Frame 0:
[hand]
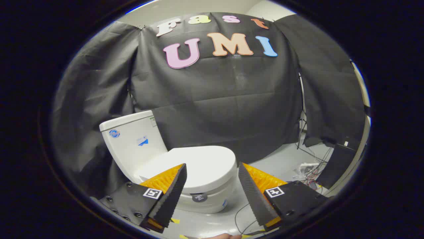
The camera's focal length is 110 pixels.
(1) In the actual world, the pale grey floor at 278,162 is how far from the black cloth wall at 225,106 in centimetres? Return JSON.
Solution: {"result_cm": 68.0}
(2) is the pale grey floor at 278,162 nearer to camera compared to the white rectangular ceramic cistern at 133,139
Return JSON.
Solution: {"result": false}
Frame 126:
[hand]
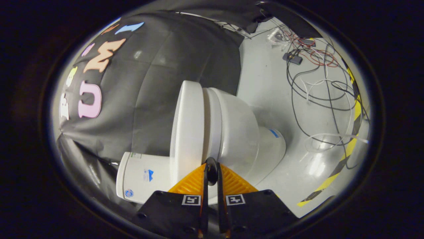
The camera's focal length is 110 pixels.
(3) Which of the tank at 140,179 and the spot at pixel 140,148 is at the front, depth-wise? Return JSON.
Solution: {"result": "tank at 140,179"}
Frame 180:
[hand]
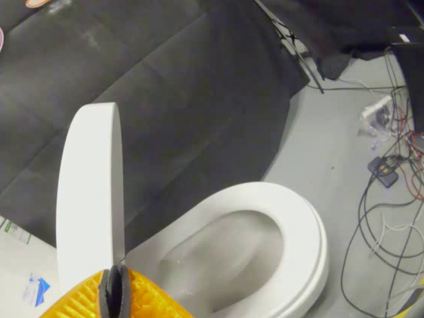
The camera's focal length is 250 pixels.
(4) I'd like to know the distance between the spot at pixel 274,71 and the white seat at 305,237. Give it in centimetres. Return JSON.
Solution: {"result_cm": 84.2}
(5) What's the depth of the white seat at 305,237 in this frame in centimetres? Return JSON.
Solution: {"result_cm": 29.3}
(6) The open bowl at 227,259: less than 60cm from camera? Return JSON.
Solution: {"result": true}
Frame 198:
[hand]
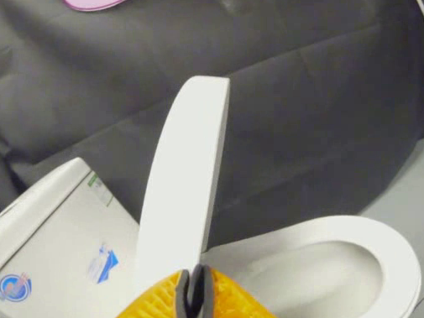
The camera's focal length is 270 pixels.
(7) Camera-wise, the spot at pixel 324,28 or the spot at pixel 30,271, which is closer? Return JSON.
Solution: {"result": "spot at pixel 30,271"}
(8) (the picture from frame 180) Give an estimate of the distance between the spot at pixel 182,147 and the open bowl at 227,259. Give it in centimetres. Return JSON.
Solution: {"result_cm": 42.3}
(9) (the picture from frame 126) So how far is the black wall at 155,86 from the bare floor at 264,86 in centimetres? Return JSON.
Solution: {"result_cm": 63.5}
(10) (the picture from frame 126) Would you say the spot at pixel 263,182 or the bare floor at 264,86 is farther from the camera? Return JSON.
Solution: {"result": "bare floor at 264,86"}
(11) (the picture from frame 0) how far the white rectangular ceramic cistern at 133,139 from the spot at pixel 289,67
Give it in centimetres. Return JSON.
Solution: {"result_cm": 129.6}
